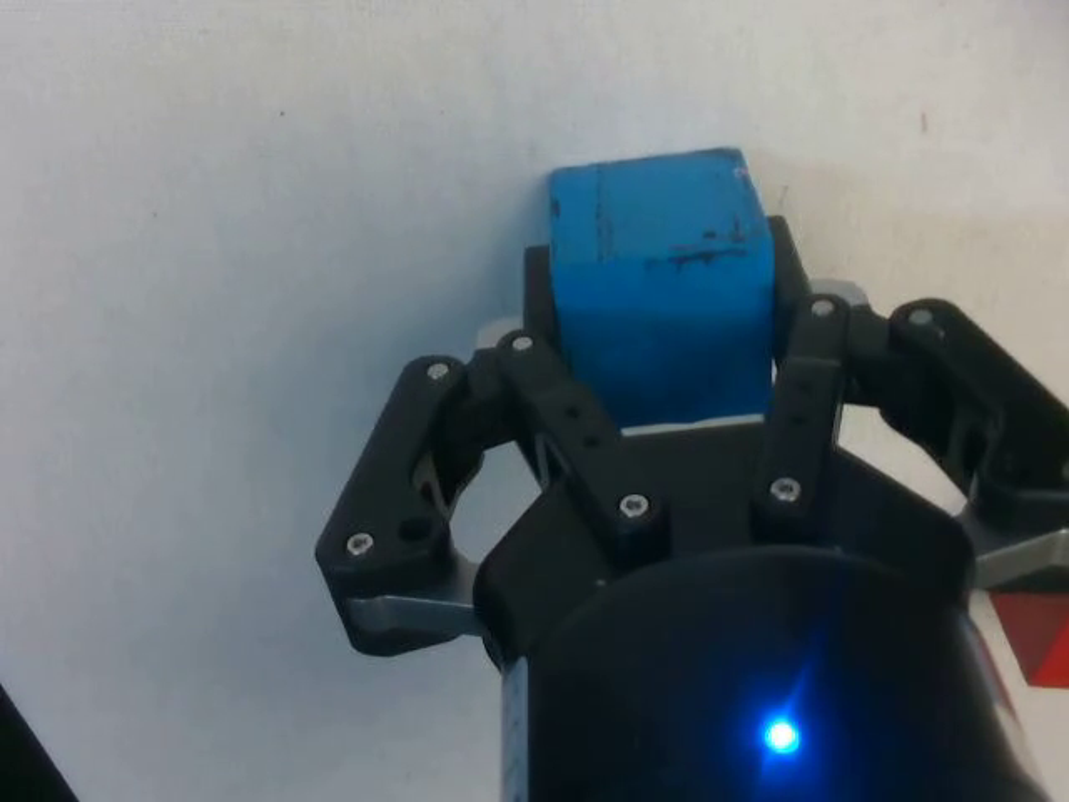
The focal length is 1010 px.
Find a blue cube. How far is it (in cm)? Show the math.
Pixel: (655, 236)
Opposite edges: (555, 304), (774, 277)
Size in pixels = sqrt((774 - 555)**2 + (304 - 277)**2) = 221 px
Physical size ~ 4.8 cm
Distance from the camera = focal length * physical size / size in pixels = 1010 * 4.8 / 221 = 21.9 cm
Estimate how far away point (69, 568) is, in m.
0.36
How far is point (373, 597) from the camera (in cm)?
16.1
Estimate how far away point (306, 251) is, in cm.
28.1
